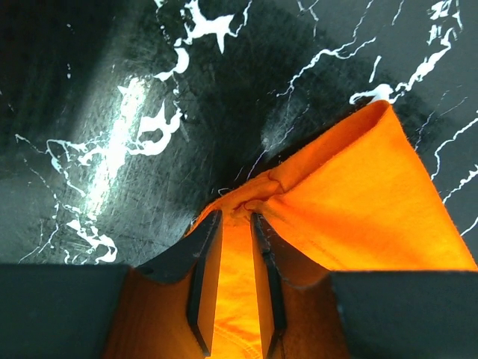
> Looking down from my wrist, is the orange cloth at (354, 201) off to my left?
No
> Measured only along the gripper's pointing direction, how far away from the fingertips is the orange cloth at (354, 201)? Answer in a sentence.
The forward offset of the orange cloth at (354, 201) from the gripper's fingertips along the tool axis is 0.8 centimeters.
